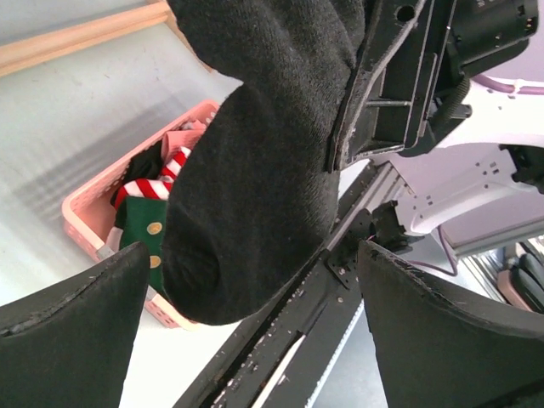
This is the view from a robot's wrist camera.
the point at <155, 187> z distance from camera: 0.459 m
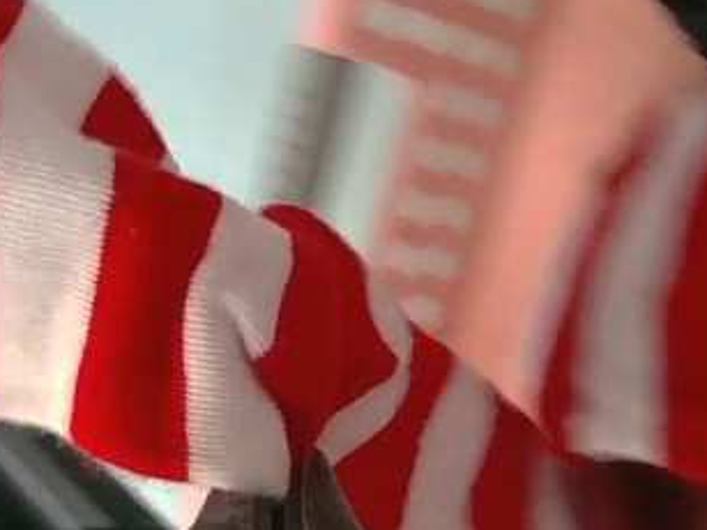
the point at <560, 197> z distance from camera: 0.284 m
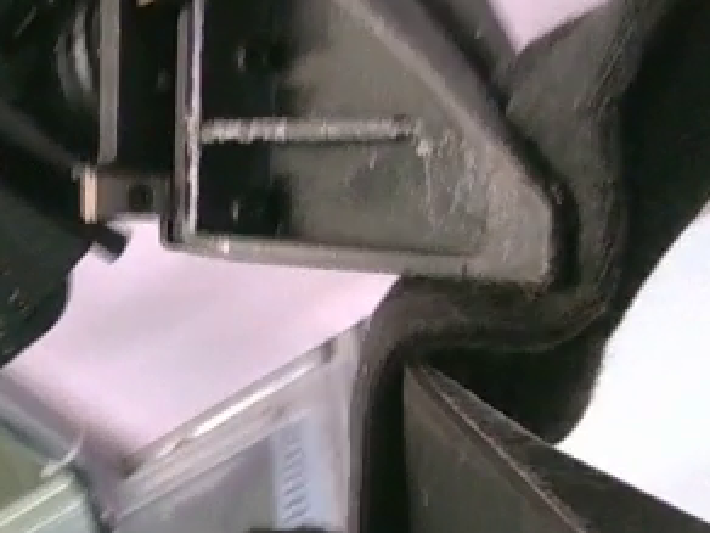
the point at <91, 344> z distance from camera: 0.774 m
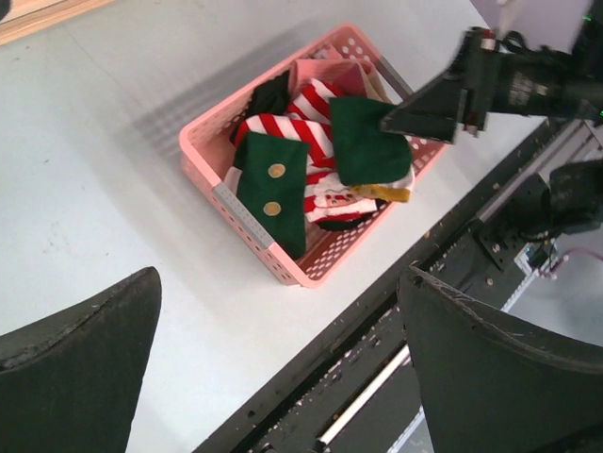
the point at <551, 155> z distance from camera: 0.749 m
